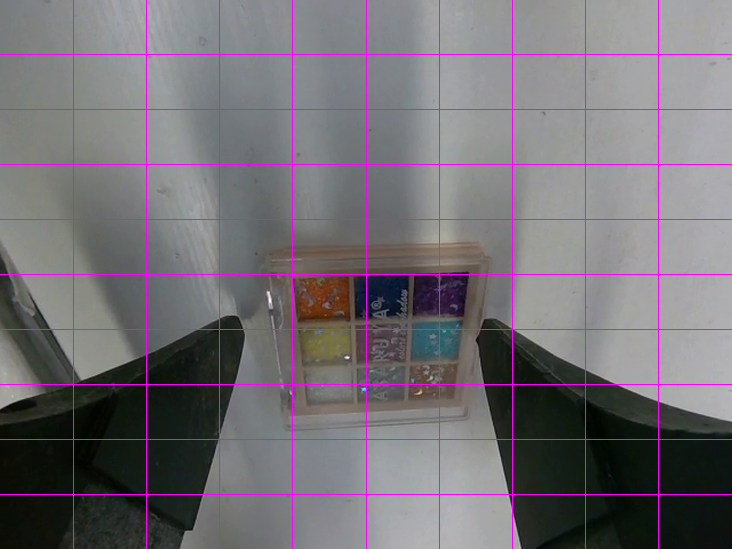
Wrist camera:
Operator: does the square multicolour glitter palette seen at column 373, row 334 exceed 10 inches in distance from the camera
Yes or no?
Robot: No
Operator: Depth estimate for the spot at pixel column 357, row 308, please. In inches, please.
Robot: 6.0
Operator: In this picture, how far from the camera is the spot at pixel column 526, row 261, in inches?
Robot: 5.9
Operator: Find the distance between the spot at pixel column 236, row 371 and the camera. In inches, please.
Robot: 5.7
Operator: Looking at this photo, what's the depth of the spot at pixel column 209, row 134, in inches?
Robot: 4.8
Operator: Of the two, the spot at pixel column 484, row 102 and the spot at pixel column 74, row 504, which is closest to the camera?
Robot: spot at pixel column 74, row 504
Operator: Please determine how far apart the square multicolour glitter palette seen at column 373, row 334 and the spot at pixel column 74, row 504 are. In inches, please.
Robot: 4.0
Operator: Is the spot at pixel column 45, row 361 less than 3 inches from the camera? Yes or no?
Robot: No
